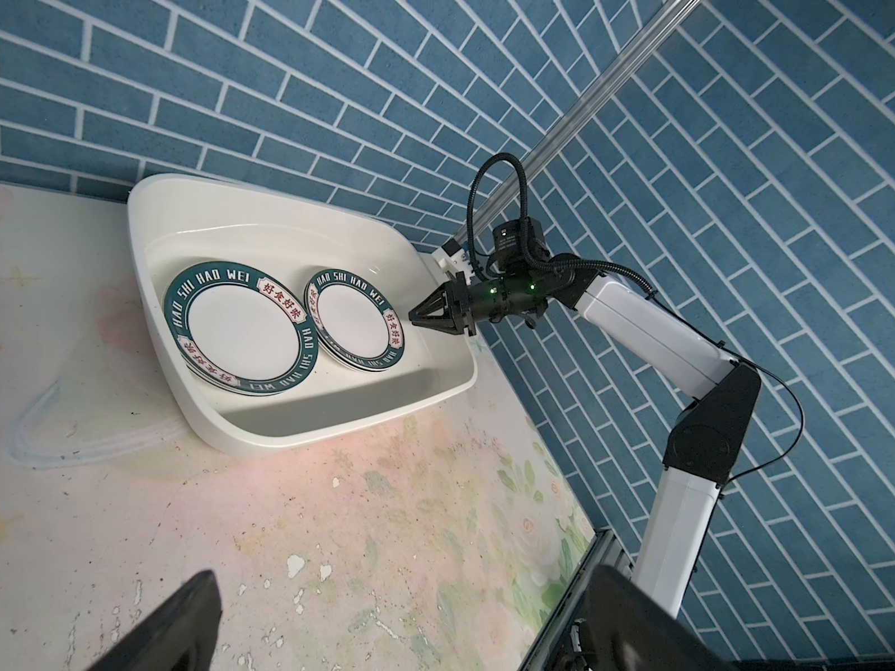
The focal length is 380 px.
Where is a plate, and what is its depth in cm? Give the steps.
Location: (243, 331)
Edge pixels: (207, 262), (276, 392)
Size in the image = sqrt((276 - 207)^2 + (392 - 262)^2) = 147 px
True size: about 17.5 cm
Depth = focal length * true size / size in the image = 380 * 17.5 / 147 = 45.2 cm
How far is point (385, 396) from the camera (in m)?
0.578
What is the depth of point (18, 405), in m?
0.312
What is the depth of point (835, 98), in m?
0.553
